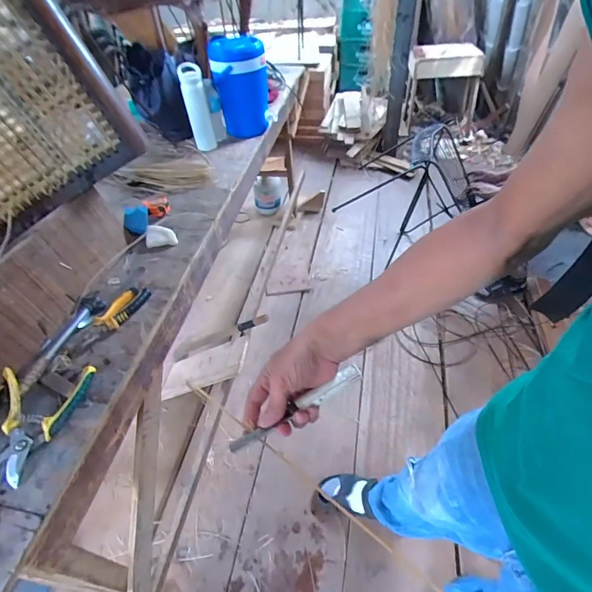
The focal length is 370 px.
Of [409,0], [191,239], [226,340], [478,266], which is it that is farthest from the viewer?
[409,0]

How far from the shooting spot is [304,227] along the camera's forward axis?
1972 millimetres

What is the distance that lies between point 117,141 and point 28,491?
0.613m

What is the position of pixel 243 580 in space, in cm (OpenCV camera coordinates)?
(-14.1, 76.4, 100.7)

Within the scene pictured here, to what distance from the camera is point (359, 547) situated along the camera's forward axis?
3.480 feet

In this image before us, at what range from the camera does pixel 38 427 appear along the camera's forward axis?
1.896ft

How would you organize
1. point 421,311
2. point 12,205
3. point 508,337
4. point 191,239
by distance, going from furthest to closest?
point 508,337, point 191,239, point 12,205, point 421,311

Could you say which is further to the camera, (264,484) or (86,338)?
(264,484)

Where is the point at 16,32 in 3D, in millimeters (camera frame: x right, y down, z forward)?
(-450, -424, 602)

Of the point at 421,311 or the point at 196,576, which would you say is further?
the point at 196,576

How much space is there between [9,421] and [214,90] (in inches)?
40.11

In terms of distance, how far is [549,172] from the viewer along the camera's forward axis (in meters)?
0.268

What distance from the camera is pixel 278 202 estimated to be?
6.740ft

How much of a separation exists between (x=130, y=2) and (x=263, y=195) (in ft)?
3.223

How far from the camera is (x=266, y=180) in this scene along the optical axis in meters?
1.878

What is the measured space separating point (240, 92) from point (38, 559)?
1.244m

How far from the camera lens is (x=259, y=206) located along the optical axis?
2068mm

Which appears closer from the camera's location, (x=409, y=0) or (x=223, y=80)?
(x=223, y=80)

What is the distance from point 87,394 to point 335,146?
222.9 centimetres

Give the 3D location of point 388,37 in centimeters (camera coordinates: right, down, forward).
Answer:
(47.8, -133.8, 193.6)

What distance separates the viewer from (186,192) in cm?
101.3

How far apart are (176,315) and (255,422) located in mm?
398

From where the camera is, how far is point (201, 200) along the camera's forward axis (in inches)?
39.01
